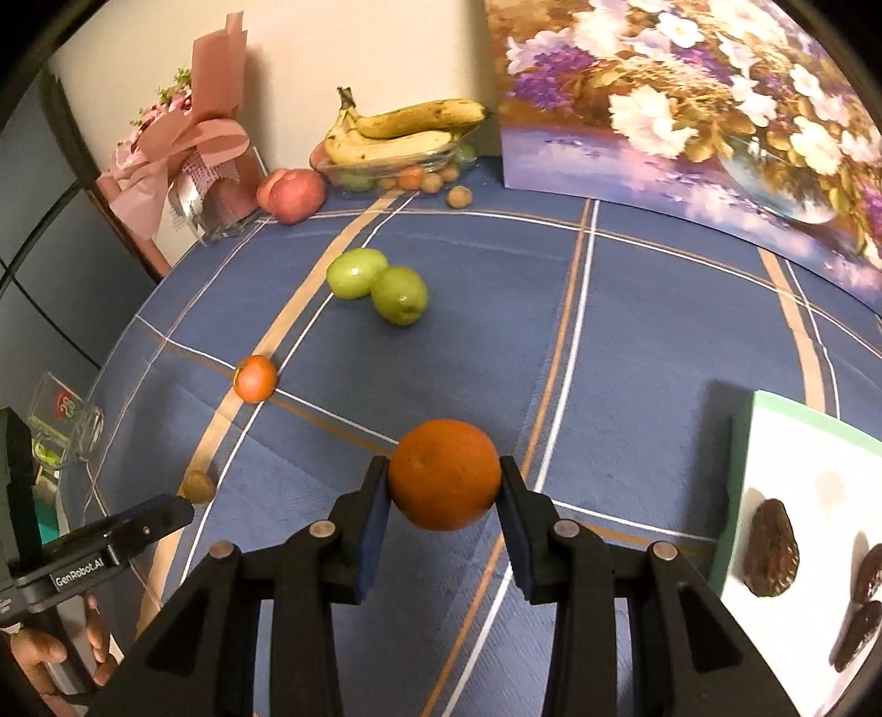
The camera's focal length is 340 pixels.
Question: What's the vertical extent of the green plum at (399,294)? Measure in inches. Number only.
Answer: 1.2

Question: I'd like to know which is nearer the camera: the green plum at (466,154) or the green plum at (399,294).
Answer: green plum at (399,294)

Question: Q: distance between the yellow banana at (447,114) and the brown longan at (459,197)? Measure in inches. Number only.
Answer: 4.1

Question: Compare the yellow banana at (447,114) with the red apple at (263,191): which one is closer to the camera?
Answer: yellow banana

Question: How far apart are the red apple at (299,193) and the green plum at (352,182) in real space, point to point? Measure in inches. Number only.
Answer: 2.7

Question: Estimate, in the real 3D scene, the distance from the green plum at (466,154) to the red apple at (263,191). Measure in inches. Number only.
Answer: 11.5

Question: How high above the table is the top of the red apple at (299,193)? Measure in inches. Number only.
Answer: 2.1

